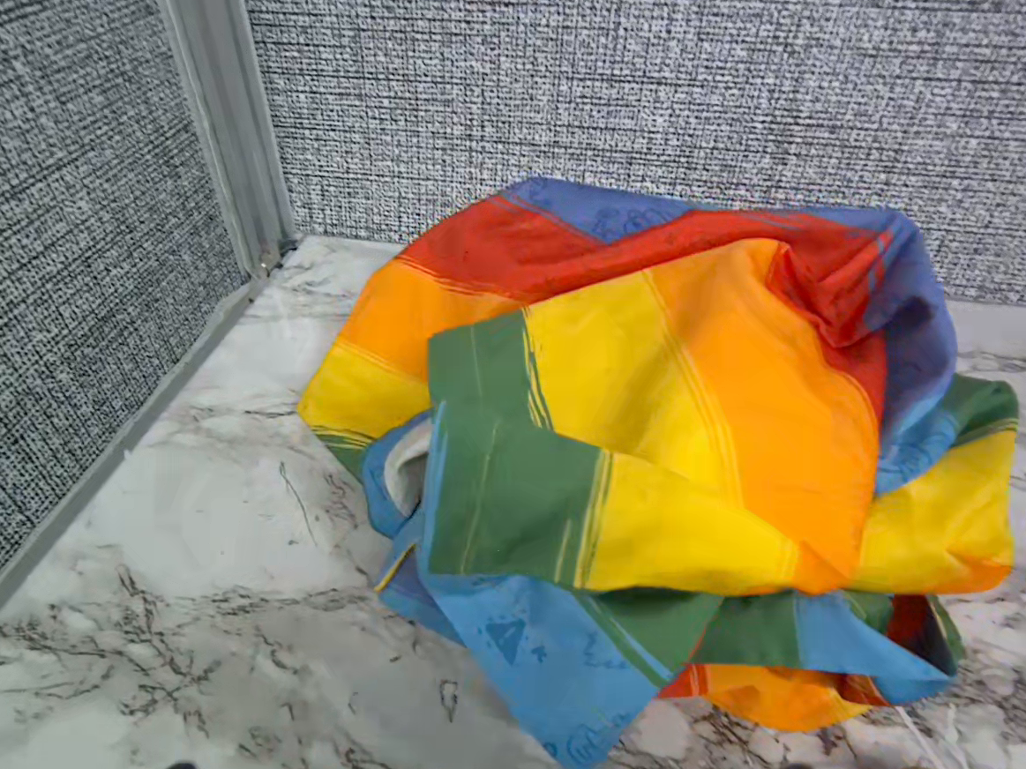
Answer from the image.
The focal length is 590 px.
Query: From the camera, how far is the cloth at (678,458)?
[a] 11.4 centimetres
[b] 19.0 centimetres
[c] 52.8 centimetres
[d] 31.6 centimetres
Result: [b] 19.0 centimetres
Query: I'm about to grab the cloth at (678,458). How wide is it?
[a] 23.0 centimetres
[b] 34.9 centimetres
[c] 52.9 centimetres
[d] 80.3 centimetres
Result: [a] 23.0 centimetres
